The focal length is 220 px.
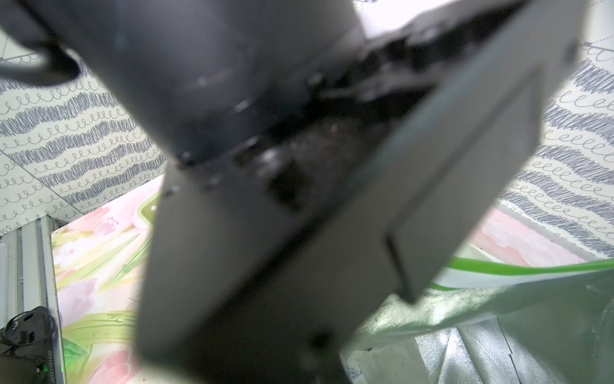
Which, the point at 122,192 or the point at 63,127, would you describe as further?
the point at 122,192

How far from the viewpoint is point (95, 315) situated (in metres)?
0.34

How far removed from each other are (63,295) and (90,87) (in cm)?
35.1

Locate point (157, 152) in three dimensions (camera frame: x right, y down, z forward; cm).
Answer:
(-37.4, -8.4, 55.0)

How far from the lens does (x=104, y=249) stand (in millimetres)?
413

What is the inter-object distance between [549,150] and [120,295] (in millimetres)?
773

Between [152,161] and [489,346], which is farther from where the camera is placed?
[152,161]

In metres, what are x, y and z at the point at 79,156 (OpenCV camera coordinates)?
(-0.470, -0.061, 0.449)

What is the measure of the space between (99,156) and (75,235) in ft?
0.52

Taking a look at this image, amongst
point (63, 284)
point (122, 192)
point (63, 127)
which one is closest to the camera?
point (63, 284)

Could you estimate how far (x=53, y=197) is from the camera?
1.502 feet

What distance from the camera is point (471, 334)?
310 millimetres

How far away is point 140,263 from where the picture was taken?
394 millimetres

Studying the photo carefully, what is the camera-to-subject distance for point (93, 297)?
0.36m

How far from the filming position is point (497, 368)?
0.29 metres

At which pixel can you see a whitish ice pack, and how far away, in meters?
(382, 364), 0.294 meters

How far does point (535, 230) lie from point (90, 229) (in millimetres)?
900

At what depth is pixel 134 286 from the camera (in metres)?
0.37
